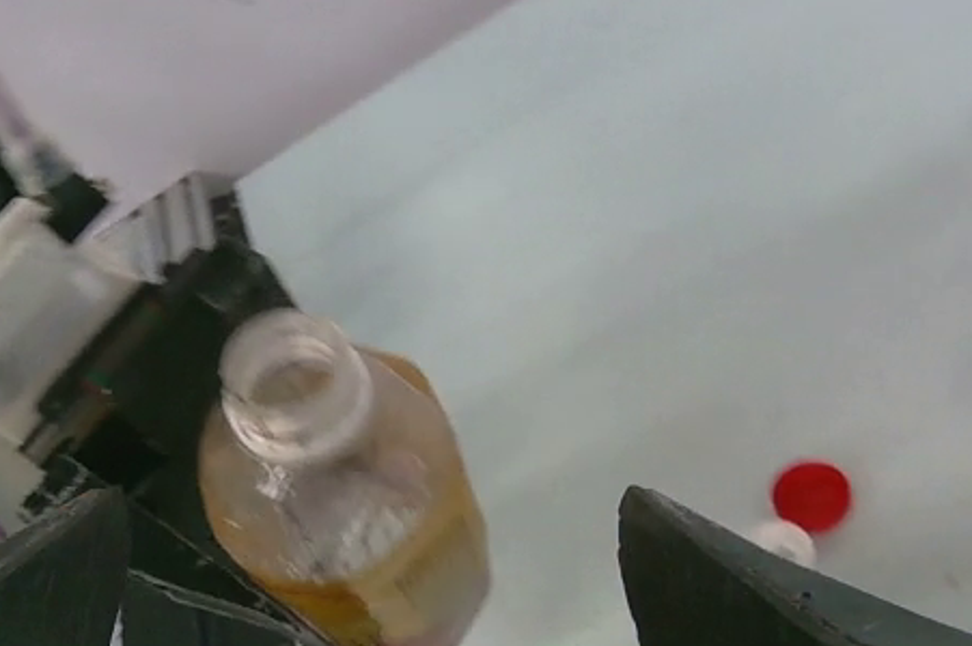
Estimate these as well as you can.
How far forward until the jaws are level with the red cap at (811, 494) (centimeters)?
roughly 12.5 cm
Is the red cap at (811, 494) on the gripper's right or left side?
right
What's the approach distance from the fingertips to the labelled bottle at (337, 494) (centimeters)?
roughly 2.2 cm
